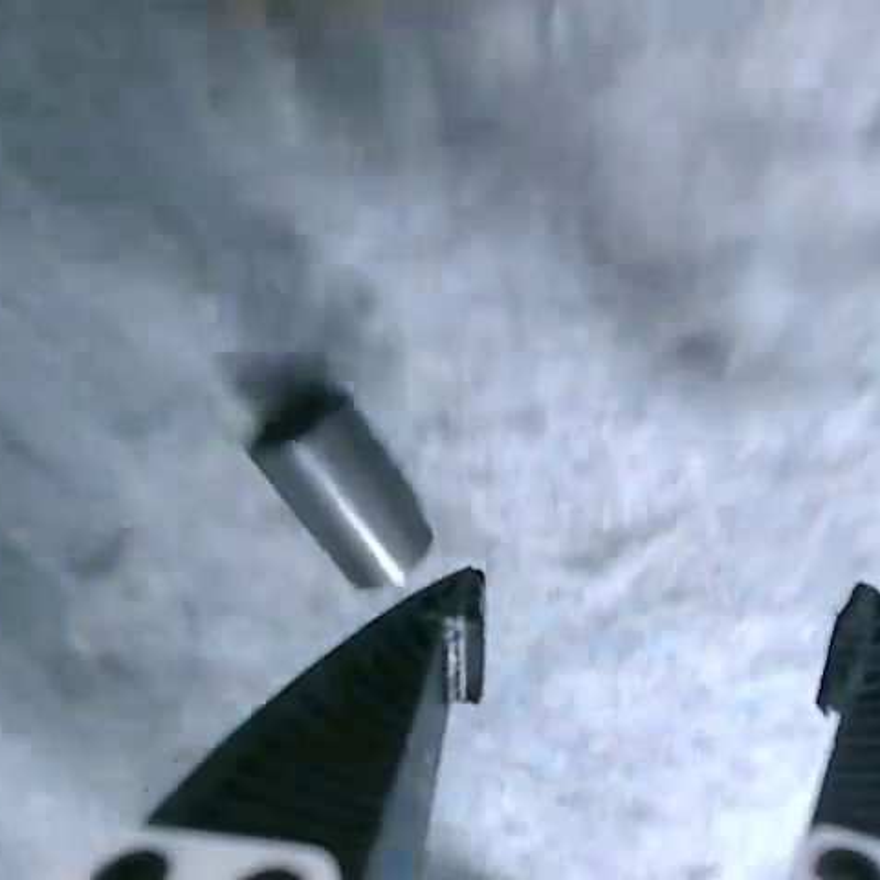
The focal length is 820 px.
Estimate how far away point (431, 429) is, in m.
0.146
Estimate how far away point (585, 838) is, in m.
0.221
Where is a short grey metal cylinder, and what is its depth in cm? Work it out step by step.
Position in the image: (319, 453)
Edge pixels: (284, 406), (410, 570)
Size in pixels = √((410 - 284)² + (570 - 406)²) = 207 px
True size ≈ 3.8 cm
Depth = focal length · true size / size in pixels = 820 · 3.8 / 207 = 15.1 cm
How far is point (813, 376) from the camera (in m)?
0.136
